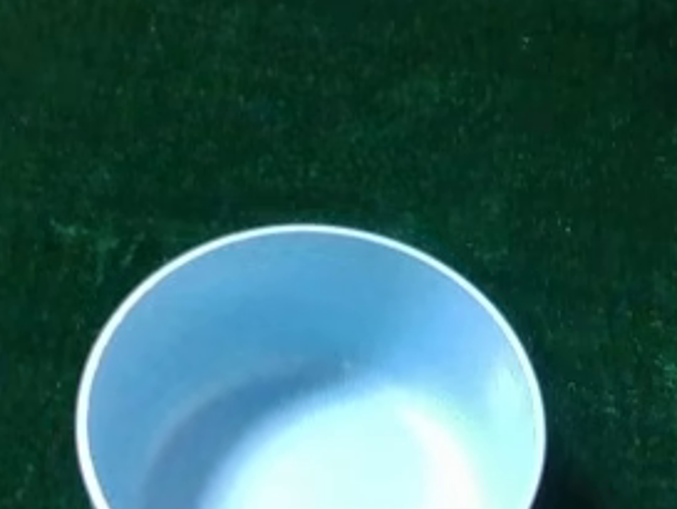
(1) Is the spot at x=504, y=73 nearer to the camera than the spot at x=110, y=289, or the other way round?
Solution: spot at x=110, y=289
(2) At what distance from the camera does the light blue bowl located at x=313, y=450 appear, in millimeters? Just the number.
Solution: 428
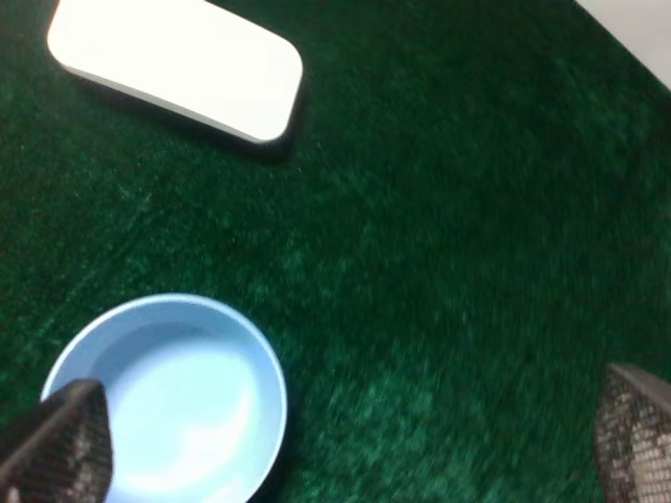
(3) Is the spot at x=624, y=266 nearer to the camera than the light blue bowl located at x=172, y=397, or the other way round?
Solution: light blue bowl located at x=172, y=397
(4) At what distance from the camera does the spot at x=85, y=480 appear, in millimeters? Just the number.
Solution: 100
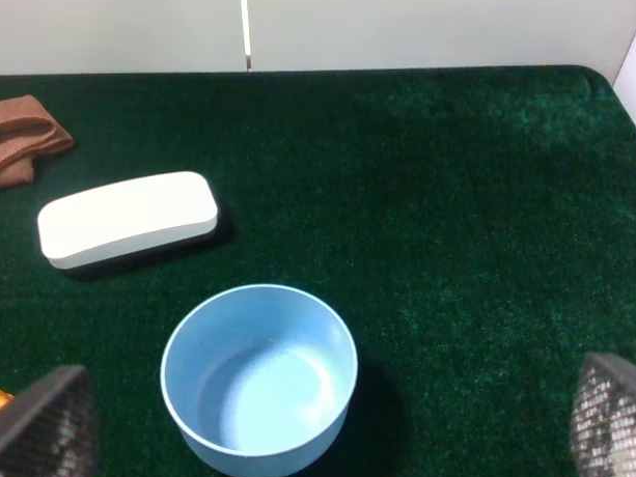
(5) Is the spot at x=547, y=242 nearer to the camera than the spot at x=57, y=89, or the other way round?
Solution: spot at x=547, y=242
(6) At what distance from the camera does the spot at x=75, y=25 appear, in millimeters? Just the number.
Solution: 635
